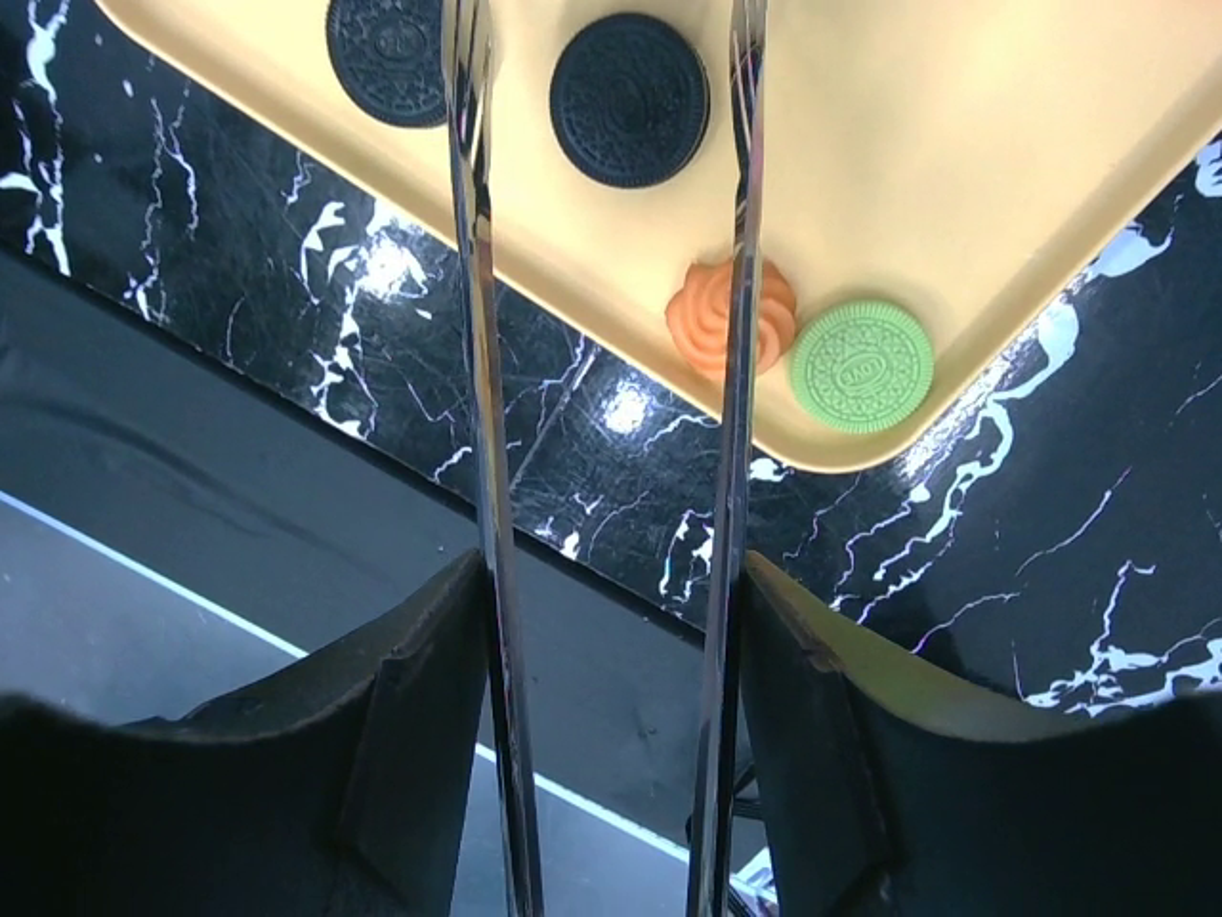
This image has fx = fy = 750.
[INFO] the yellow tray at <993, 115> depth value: 8.2 inches.
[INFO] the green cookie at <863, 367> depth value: 9.4 inches.
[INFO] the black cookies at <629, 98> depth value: 8.4 inches.
